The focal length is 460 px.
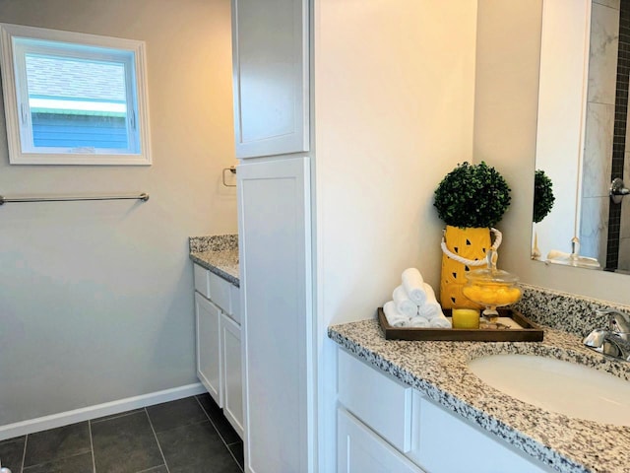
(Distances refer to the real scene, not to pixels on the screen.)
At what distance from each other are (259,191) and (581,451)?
1.18m

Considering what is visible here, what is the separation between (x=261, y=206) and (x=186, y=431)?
1.50 metres

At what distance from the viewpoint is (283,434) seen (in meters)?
1.56

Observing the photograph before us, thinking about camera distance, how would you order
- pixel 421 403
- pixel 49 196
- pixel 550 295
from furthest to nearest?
pixel 49 196 > pixel 550 295 > pixel 421 403

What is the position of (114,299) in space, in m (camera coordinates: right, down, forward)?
(-1.12, 0.35, 2.55)

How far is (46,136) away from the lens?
2365 millimetres

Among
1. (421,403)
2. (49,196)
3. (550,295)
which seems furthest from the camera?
(49,196)

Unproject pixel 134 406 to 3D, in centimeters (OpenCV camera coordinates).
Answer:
(-105, 99, 266)

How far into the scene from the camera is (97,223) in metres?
2.46

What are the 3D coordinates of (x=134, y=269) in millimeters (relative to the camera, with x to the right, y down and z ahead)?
(-1016, 185, 2576)

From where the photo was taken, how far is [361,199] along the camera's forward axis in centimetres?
135

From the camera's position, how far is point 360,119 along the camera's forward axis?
51.6 inches

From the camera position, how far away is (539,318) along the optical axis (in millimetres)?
1317

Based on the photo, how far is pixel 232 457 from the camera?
2191 mm

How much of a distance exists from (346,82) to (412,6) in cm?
33

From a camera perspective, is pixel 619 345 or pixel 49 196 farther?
pixel 49 196

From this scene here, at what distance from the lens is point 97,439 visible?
7.78 feet

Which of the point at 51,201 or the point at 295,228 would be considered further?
the point at 51,201

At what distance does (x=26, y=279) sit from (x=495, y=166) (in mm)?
2283

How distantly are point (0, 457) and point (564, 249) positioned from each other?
259 centimetres

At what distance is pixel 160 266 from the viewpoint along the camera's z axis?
2.64 meters

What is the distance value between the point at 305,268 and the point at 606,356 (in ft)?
2.54
